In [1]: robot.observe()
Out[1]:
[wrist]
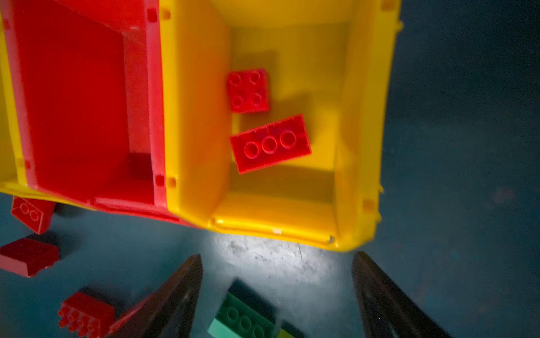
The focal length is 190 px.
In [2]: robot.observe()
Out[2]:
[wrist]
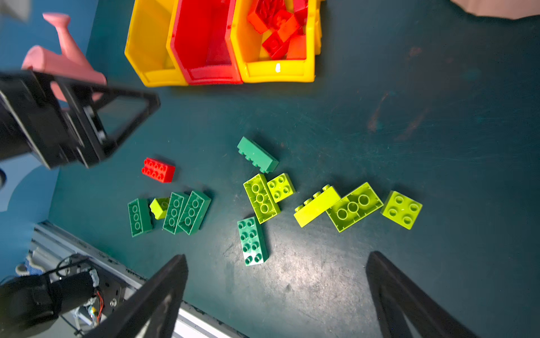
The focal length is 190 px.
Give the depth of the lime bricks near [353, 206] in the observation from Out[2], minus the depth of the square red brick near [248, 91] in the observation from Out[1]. 10.1 cm
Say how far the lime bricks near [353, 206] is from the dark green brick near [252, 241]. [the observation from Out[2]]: 15.6 cm
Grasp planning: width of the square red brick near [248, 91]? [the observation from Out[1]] 3.3 cm
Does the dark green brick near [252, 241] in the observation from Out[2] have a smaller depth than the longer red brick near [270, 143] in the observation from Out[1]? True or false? false
